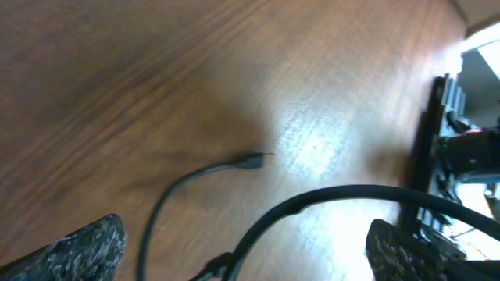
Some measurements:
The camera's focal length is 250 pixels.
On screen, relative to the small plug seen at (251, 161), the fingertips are lower.
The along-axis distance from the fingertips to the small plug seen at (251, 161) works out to 0.14 metres.
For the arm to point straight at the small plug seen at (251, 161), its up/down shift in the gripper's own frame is 0.06 metres down.
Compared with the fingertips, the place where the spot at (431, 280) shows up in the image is lower.
